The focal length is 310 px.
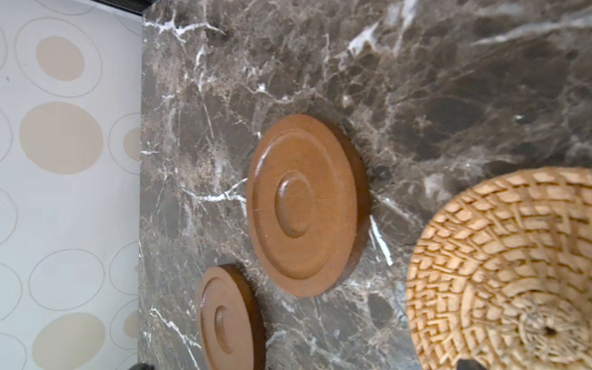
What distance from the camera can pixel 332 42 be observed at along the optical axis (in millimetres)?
187

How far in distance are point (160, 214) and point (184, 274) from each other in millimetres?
107

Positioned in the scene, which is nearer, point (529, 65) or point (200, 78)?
point (529, 65)

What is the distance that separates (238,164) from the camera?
272 mm

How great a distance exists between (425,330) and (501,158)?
0.076 metres

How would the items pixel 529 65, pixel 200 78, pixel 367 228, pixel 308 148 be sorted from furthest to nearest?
1. pixel 200 78
2. pixel 308 148
3. pixel 367 228
4. pixel 529 65

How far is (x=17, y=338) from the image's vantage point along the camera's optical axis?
50.3cm

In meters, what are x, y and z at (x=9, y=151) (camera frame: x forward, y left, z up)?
(0.467, 0.416, 0.045)

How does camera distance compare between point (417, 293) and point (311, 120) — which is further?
point (311, 120)

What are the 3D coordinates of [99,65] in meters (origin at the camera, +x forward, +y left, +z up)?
(0.520, 0.315, 0.179)

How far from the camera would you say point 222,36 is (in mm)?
292

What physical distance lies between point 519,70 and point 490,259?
6.7 cm

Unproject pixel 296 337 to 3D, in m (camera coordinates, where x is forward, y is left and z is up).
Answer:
(0.212, -0.001, -0.101)

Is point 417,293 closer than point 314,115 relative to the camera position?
Yes

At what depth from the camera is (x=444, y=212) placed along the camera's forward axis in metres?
0.128

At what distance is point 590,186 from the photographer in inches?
3.69

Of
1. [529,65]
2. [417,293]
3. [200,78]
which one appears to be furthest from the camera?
[200,78]

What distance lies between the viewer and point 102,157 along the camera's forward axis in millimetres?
540

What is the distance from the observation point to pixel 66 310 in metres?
0.541

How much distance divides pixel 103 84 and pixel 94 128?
0.228 ft

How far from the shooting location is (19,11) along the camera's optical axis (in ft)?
1.493

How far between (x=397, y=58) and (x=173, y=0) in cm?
33.7

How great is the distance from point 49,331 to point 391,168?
64.8 cm
